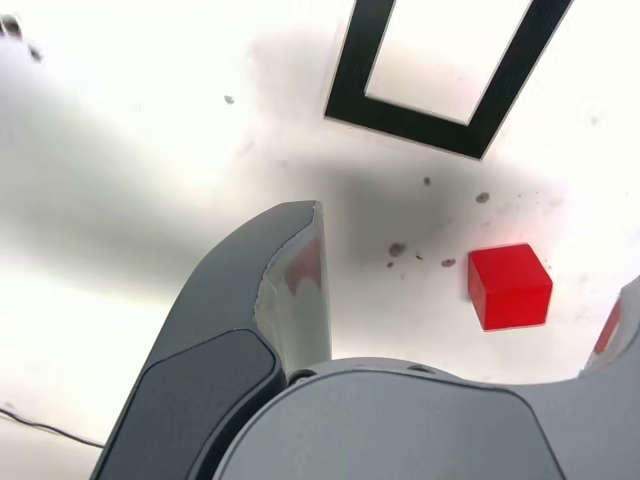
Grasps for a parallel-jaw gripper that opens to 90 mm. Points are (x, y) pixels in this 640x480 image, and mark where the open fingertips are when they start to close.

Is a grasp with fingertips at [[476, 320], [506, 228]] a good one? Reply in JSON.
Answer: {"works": true}

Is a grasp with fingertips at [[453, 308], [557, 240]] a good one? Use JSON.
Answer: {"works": true}

